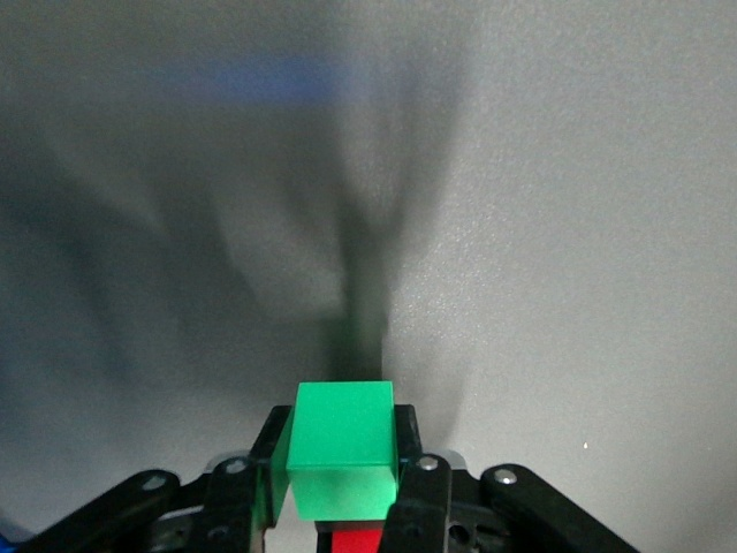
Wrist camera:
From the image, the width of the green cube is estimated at 32 mm.
